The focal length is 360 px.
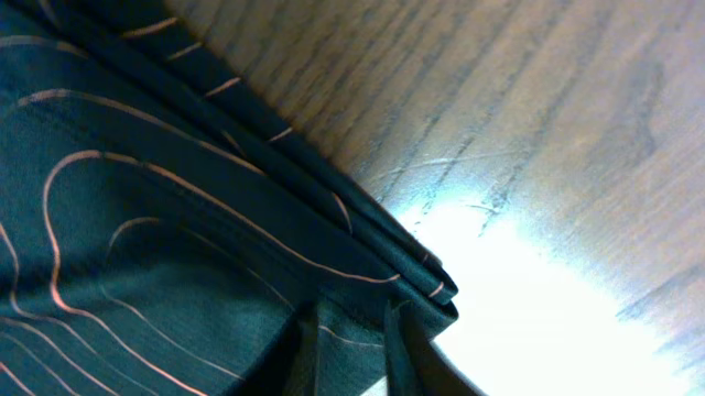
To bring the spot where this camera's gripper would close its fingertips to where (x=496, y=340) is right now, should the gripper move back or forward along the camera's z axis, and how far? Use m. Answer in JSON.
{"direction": "forward", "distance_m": 0.018}

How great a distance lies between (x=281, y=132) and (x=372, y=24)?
1.26 inches

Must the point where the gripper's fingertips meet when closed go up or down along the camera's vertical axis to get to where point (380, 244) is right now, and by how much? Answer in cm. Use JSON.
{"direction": "up", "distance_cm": 2.2}

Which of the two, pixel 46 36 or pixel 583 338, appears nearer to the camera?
pixel 46 36

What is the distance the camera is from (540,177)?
0.10 meters

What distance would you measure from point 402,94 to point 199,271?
0.07 m

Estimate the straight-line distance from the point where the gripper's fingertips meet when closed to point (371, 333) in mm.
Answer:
15

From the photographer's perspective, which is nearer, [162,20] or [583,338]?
[162,20]

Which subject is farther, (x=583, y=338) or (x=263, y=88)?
(x=583, y=338)

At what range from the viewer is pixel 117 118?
0.08 m

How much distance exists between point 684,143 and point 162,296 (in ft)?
0.48

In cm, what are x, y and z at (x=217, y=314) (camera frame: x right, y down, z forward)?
(-3.7, 3.3, 10.1)

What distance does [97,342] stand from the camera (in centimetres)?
10.4

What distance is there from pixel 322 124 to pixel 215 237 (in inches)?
1.59

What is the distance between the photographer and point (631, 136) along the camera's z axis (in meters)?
0.09

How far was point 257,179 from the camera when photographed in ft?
0.29

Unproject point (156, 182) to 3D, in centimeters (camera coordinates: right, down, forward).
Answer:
(-4.7, -0.4, 8.7)

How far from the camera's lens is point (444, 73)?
84mm

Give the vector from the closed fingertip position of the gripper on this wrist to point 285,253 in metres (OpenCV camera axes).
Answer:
(-0.017, -0.020, 0.000)

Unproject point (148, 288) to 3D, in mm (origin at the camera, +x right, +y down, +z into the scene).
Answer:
(-55, 25, 98)

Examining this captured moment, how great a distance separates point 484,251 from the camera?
0.332ft

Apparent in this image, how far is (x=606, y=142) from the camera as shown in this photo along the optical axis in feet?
0.30

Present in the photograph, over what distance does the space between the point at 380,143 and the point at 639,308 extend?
101 mm

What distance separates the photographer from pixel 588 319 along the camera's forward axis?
0.369 feet

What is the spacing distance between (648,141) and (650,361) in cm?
8.0
